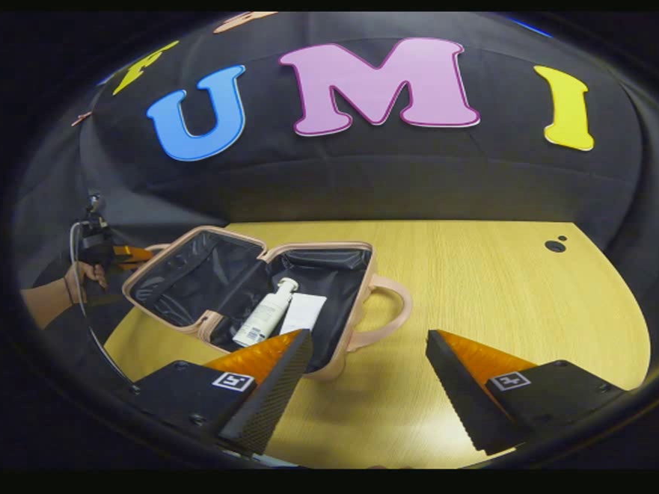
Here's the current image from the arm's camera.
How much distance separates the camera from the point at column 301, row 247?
48.5 centimeters
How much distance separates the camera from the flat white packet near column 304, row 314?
36.3 centimeters
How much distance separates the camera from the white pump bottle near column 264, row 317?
35.1 centimeters
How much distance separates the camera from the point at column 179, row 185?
61.2 centimeters
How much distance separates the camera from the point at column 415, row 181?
48.4 centimeters
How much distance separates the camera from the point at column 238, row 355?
10.8 centimeters
